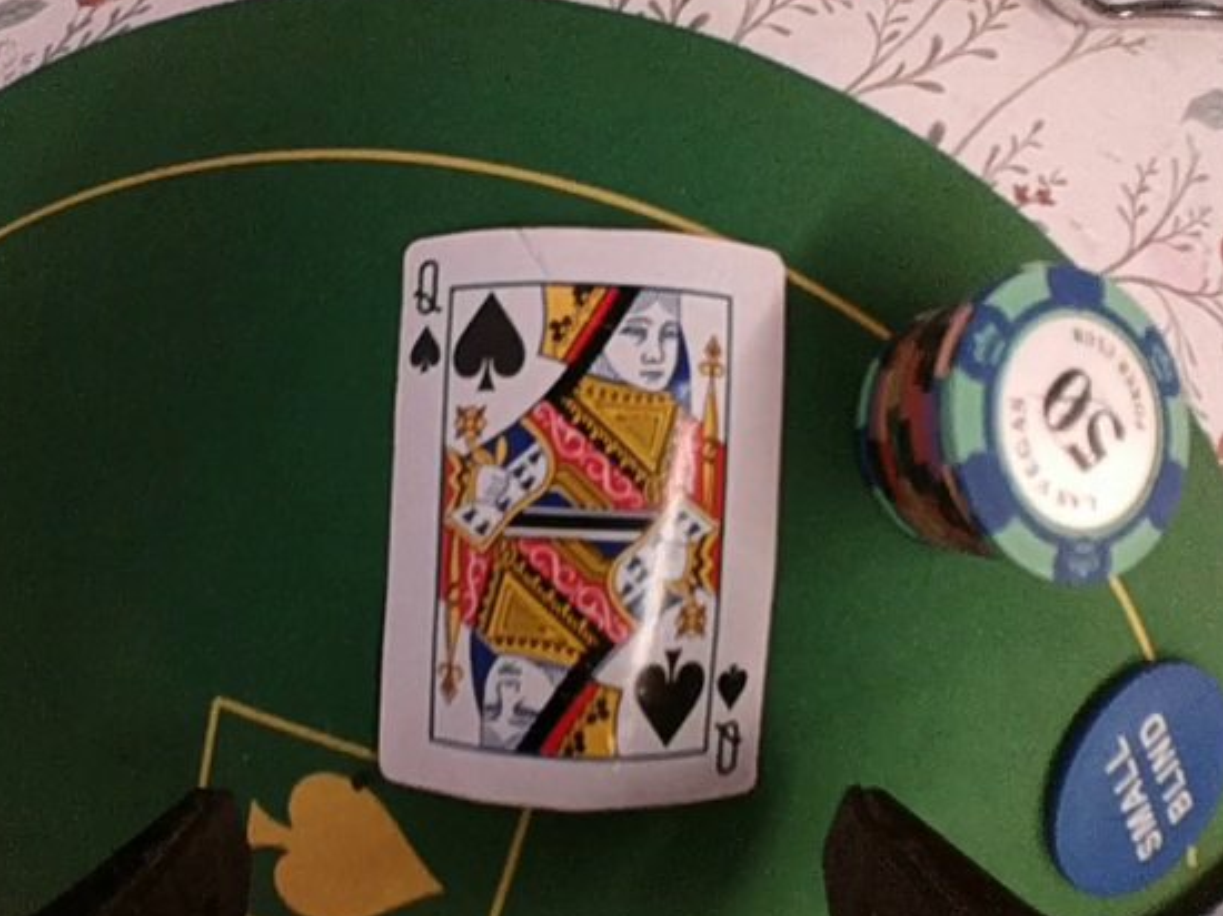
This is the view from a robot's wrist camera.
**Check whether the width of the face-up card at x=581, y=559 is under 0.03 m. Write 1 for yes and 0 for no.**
0

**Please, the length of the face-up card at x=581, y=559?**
About 0.084 m

